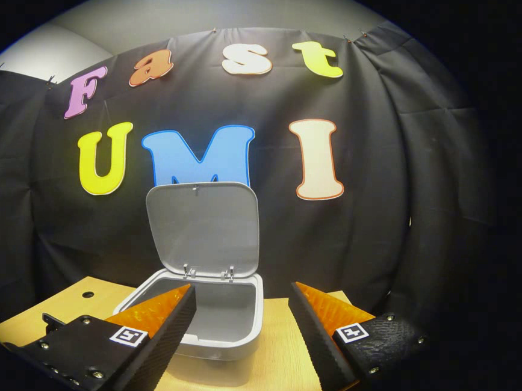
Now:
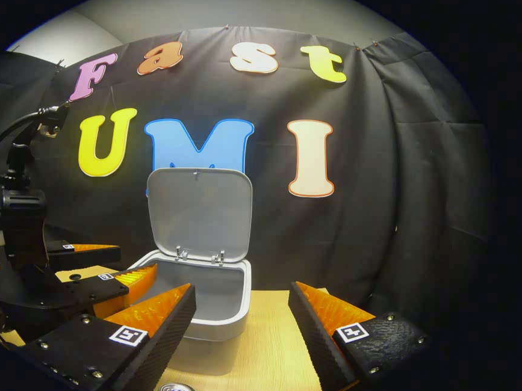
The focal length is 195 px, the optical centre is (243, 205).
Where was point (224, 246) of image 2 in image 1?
[233, 261]
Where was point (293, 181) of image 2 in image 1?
[301, 185]
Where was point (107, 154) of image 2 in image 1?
[108, 171]
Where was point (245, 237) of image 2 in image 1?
[254, 250]
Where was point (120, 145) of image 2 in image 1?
[119, 161]
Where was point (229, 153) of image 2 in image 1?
[231, 161]
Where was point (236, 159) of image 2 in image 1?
[239, 166]
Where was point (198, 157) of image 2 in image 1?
[200, 168]
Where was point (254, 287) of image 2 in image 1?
[267, 298]
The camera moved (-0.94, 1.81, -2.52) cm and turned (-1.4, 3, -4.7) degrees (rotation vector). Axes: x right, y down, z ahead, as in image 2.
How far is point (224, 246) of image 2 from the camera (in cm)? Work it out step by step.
Same point in image 1: (233, 261)
Lens distortion: too large to triangulate
Depth by eye ≈ 40.8 cm
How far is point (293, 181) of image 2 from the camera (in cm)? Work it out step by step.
Same point in image 1: (301, 185)
Lens distortion: small
Corrected for the turn = (301, 185) rotated by (1.4, -3, 4.7) degrees = (292, 185)
Parallax in y = 185 - 181 = 4 px, too small to triangulate
Depth by eye ≈ 71.1 cm
